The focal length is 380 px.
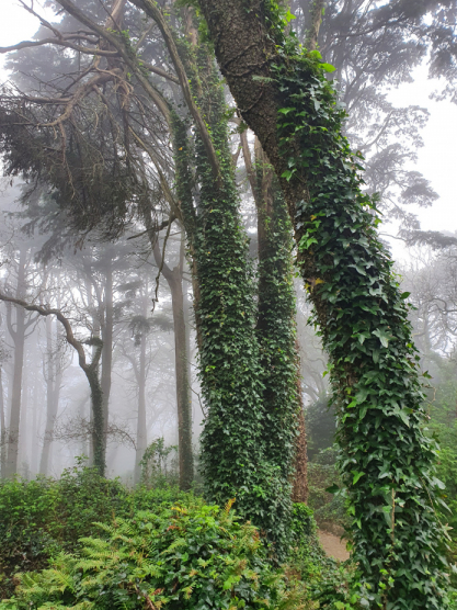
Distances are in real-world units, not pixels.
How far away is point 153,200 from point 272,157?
4670 millimetres

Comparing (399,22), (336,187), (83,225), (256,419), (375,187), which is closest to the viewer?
(336,187)

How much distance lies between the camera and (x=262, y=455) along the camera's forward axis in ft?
21.2

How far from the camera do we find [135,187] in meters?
7.91

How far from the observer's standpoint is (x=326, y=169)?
3706mm

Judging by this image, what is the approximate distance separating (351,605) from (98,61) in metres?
10.8

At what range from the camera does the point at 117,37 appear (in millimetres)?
8103

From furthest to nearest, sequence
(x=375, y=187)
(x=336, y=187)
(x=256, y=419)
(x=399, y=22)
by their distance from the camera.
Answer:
1. (x=375, y=187)
2. (x=399, y=22)
3. (x=256, y=419)
4. (x=336, y=187)

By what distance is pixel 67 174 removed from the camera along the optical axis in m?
7.60

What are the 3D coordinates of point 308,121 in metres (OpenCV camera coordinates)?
(0.79, -1.83, 3.76)

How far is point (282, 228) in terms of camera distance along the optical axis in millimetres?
7937

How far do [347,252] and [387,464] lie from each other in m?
1.81

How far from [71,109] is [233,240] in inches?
164

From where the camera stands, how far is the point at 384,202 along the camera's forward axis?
17.8 meters

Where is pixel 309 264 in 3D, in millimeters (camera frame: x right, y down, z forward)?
(791, -394, 3724)

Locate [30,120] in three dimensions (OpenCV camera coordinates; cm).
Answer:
(-376, -351, 708)

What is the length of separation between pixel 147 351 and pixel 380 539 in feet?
109

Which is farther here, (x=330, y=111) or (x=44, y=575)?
(x=330, y=111)

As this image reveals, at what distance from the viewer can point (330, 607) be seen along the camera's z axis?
325 centimetres

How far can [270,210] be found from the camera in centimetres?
817

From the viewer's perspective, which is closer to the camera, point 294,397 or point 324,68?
point 324,68

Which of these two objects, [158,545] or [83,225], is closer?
[158,545]

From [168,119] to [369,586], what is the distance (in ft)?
28.1
